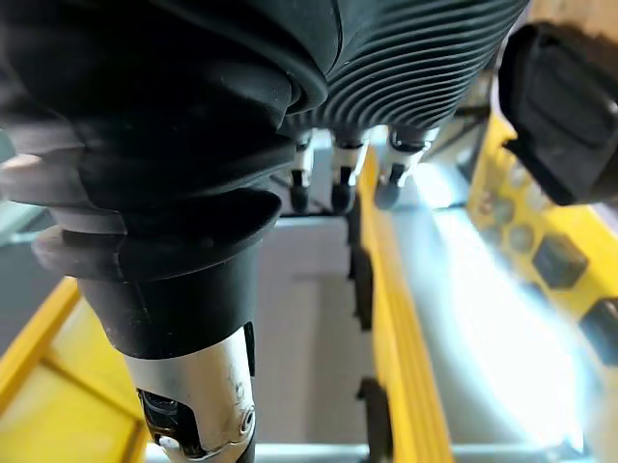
Of the two, the surface at [163, 366] and the surface at [75, 37], the farther is the surface at [163, 366].
Measured from the camera, the surface at [393, 122] is 12.0 centimetres away.
From the viewpoint of this photo, the surface at [178, 321] is 7.3 centimetres away.
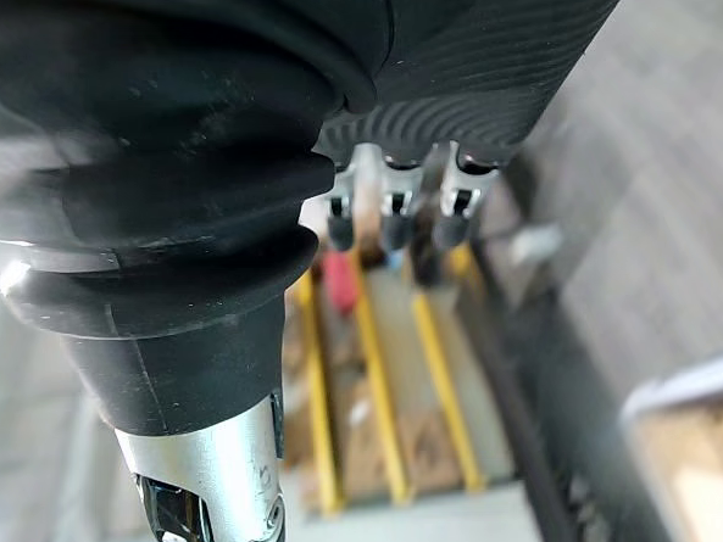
Of the two, the surface at [101, 314] and the surface at [666, 297], the farther is the surface at [666, 297].
Measured from the camera, the surface at [306, 145] is 6.9 centimetres away.
From the viewpoint of this photo, the surface at [487, 40] is 7.2 centimetres away.
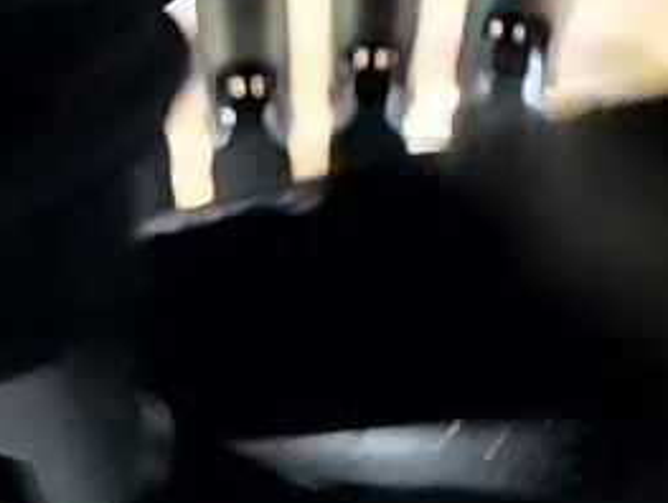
Measured from the camera, the surface at [532, 39] is 12.2 centimetres away.
From the viewpoint of this photo, the surface at [64, 326] is 7.9 centimetres away.
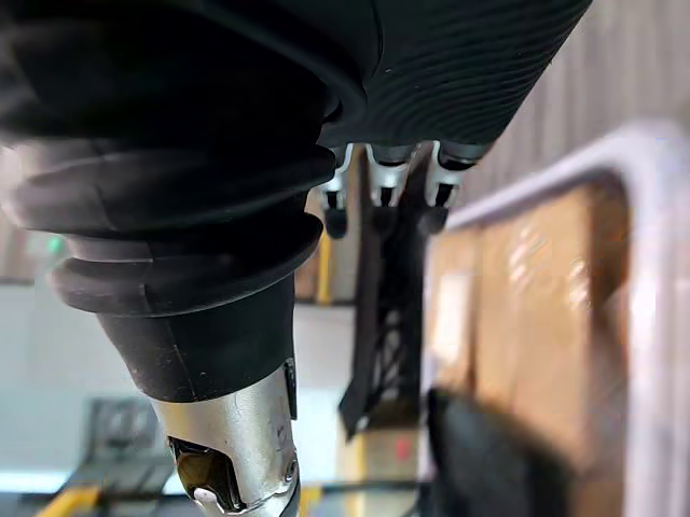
Measured from the camera, the surface at [192, 373] is 7.8 centimetres away.
From the viewpoint of this photo, the surface at [181, 290] is 6.0 centimetres away.
